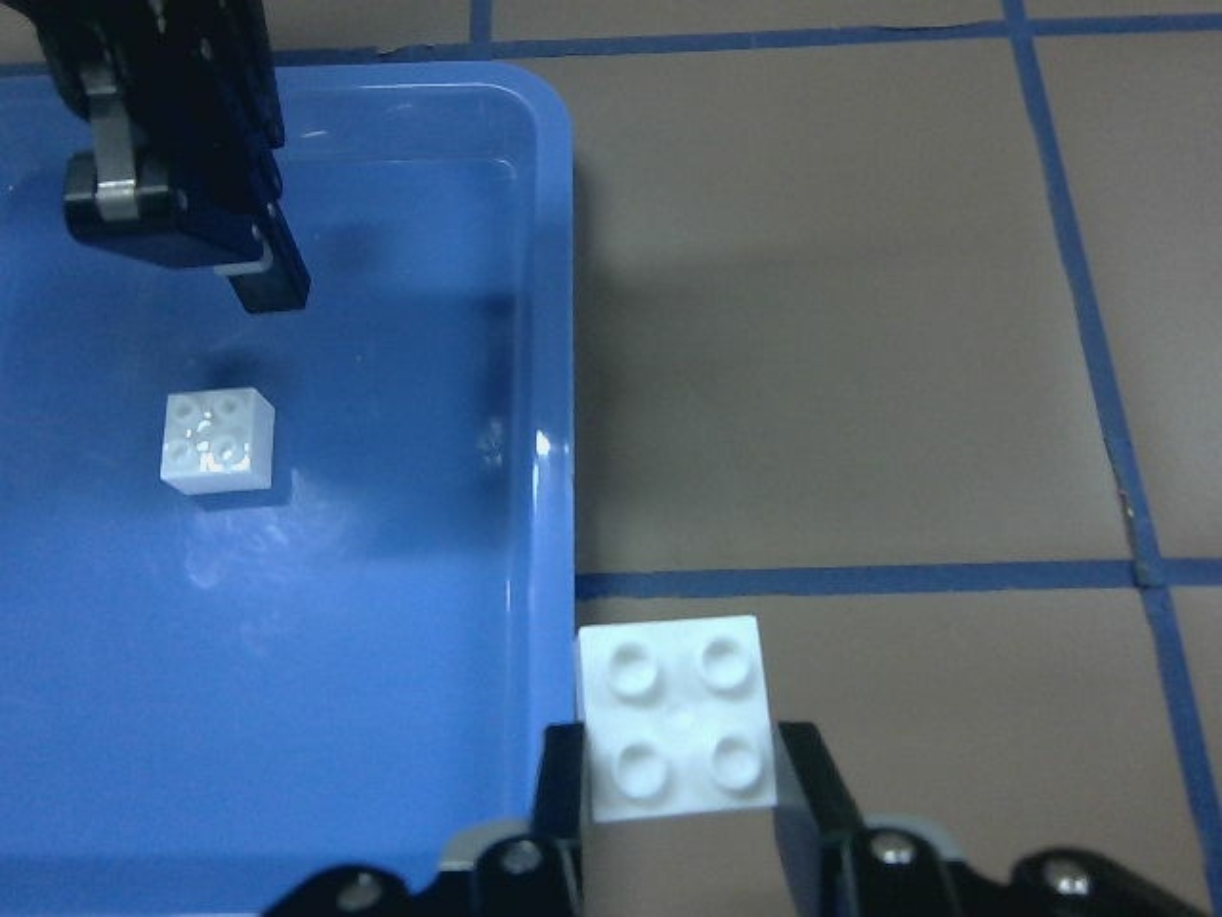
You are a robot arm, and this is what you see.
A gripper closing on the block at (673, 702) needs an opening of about 3 centimeters.
